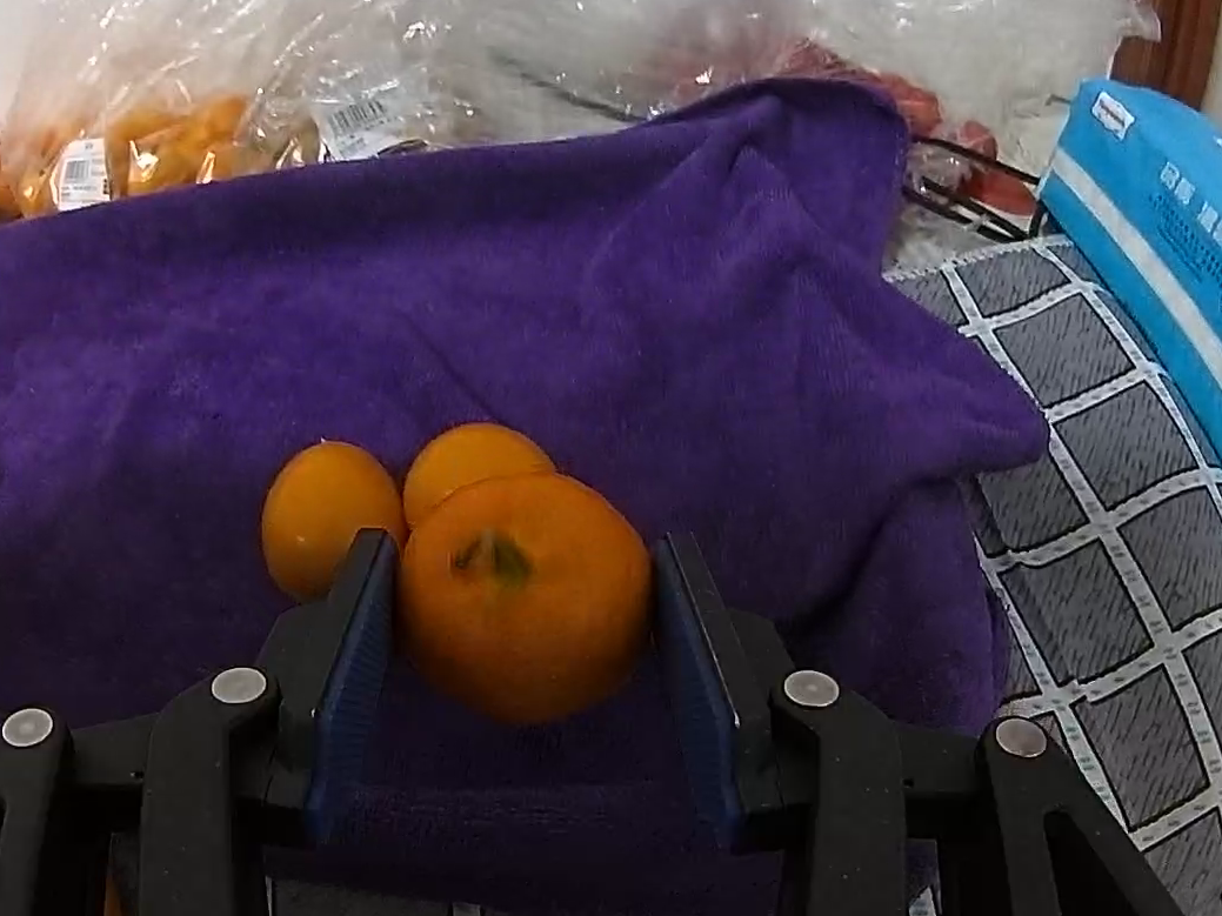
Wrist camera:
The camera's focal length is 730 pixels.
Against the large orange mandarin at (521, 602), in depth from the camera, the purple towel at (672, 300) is farther.
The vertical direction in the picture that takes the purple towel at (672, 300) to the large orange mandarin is down.
